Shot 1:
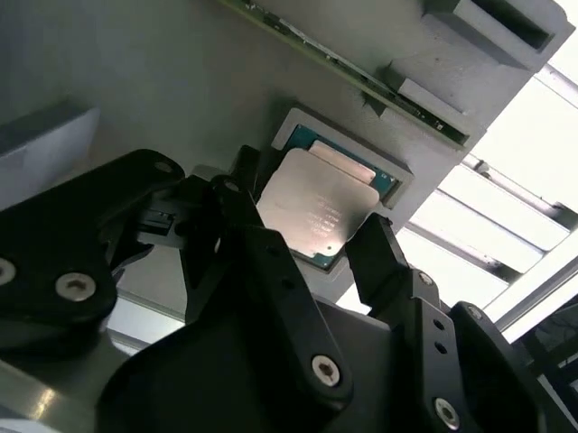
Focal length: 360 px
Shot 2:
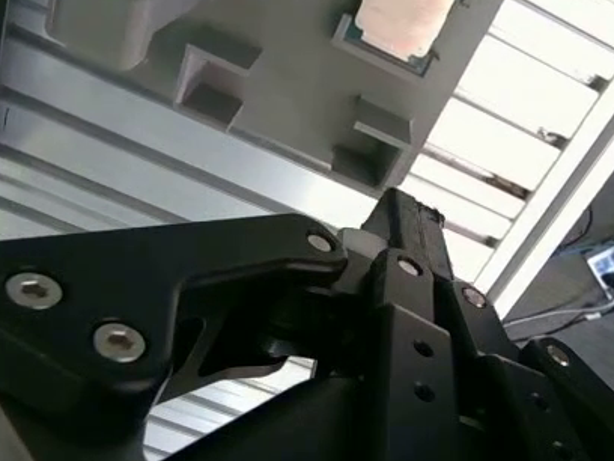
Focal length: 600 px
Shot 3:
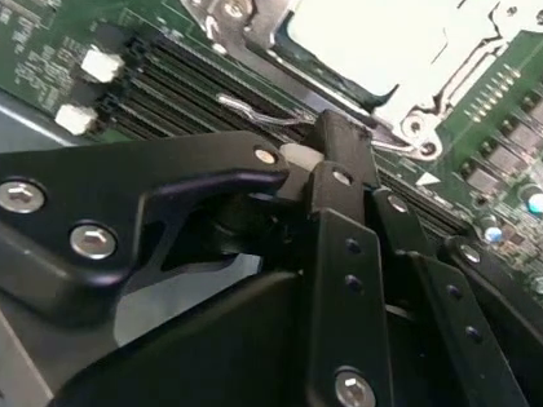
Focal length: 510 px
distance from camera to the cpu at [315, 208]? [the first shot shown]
14.9 centimeters
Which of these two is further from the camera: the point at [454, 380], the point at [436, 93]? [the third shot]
the point at [436, 93]
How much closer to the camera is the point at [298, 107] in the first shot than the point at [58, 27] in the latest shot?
2.4 centimeters
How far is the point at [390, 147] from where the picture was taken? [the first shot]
14.9 centimeters
